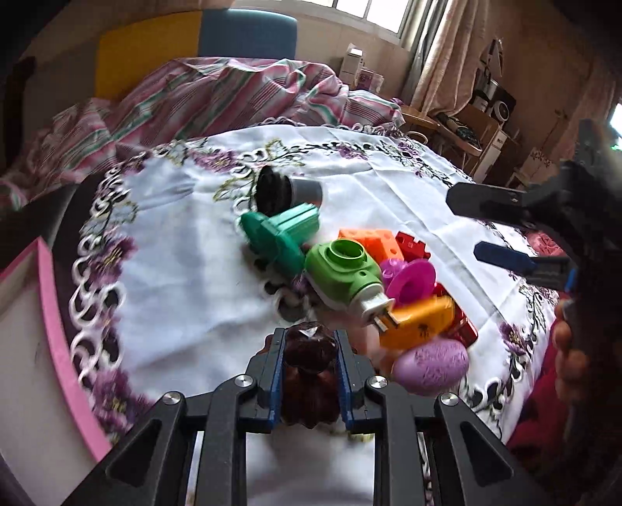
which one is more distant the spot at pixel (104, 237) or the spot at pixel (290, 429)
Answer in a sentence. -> That's the spot at pixel (104, 237).
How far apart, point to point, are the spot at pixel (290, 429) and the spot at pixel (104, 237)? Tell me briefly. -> Roughly 24.9 centimeters.
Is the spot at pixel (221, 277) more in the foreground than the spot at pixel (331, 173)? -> Yes
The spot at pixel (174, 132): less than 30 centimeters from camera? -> No
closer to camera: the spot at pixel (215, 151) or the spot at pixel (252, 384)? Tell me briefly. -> Closer: the spot at pixel (252, 384)
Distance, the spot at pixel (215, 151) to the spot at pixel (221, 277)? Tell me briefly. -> Straight line: 23.2 centimeters.
